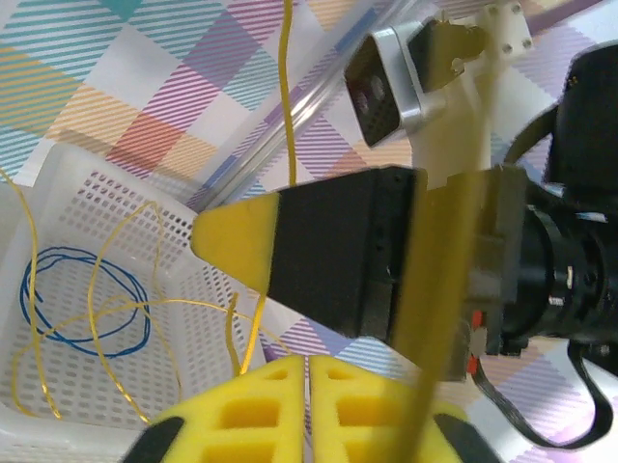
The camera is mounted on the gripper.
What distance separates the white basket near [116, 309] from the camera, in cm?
45.2 cm.

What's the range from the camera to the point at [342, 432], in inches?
2.3 in.

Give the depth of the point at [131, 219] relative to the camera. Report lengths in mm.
515 mm.

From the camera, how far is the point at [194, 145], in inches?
24.9 in.

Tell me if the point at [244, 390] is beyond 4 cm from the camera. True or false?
True.

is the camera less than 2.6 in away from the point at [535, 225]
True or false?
False.

